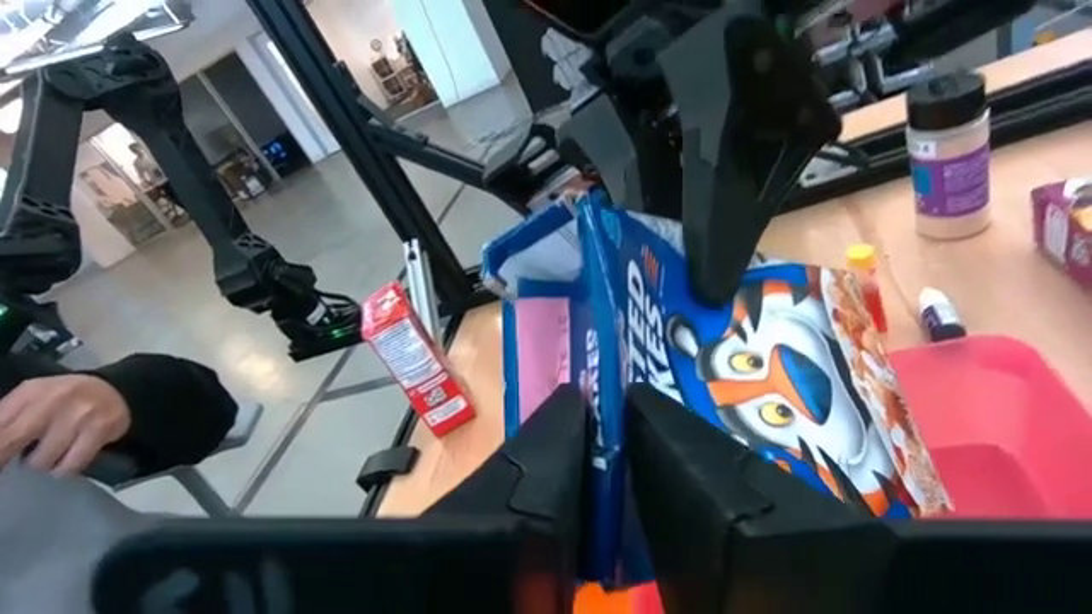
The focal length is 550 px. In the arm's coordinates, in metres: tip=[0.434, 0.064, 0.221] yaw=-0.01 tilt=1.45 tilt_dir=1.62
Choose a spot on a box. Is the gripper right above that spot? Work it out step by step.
Box: at (596, 365)
Where the gripper would land: (601, 402)
Gap right in the picture ~ 0.004 m
Gap up in the picture ~ -0.009 m, ignoring height (the point only appears above the landing spot because of the viewpoint)
Picture right, in the arm's axes = (cos(yaw), sin(yaw)) = (cos(-0.01), sin(-0.01)) = (1.000, -0.010)
Picture up, in the arm's axes = (-sin(yaw), cos(yaw)) = (0.010, 1.000)
Move = gap right * picture right + gap up * picture up = 0.004 * (1.000, -0.010) + (-0.009) * (0.010, 1.000) = (0.004, -0.009) m
Target = tip + move = (0.434, 0.064) + (0.004, -0.009) = (0.438, 0.055) m
Distance to move = sqrt(0.004**2 + (-0.009)**2) = 0.010 m
Lined up (within 0.02 m)? 0.010 < 0.02, so yes
